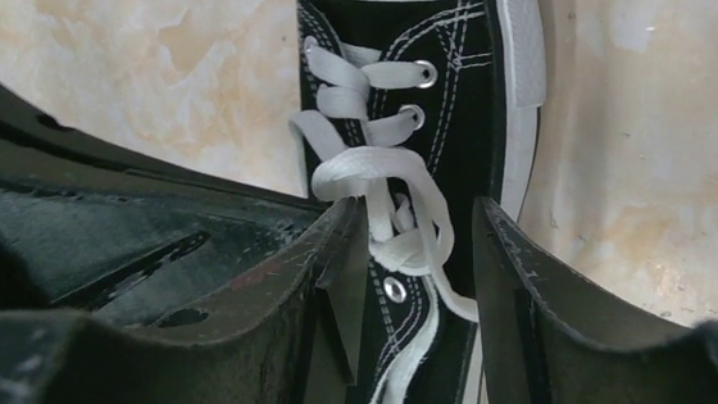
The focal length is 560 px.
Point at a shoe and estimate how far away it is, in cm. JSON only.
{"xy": [421, 76], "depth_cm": 17.8}
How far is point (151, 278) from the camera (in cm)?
14.0
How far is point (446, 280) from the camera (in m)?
0.167
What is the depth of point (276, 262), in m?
0.097
